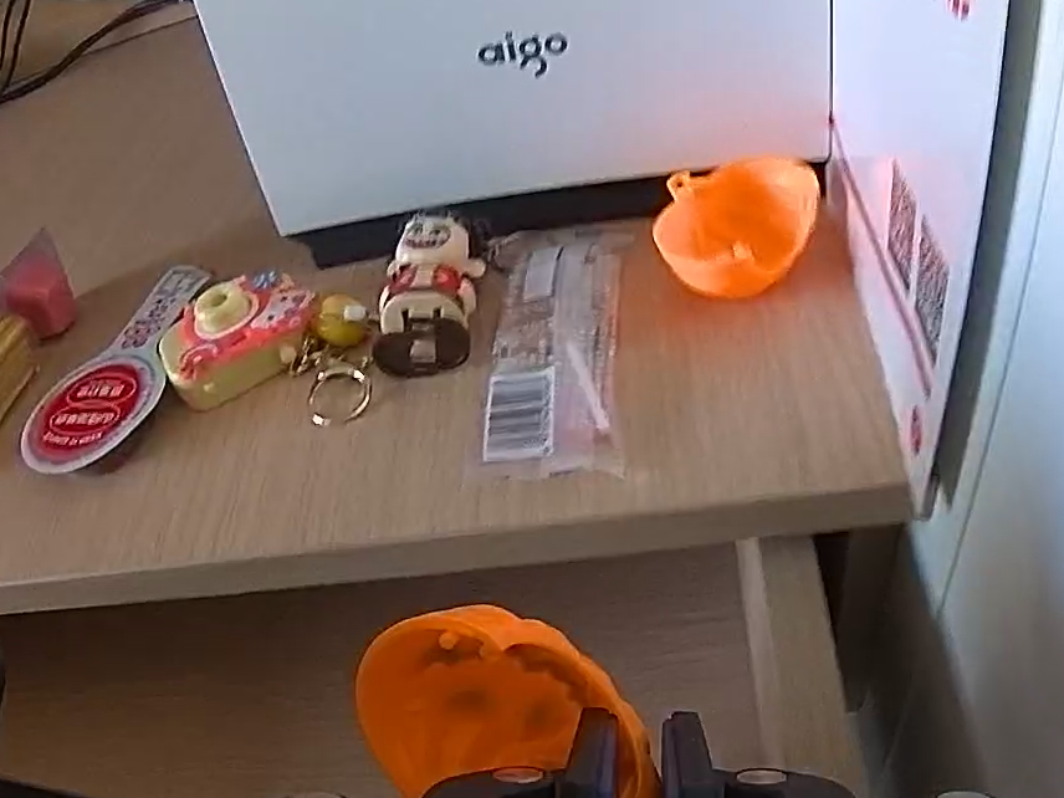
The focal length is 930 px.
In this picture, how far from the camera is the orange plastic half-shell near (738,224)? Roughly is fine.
31 centimetres.
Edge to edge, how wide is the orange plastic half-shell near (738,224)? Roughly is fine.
6 centimetres.
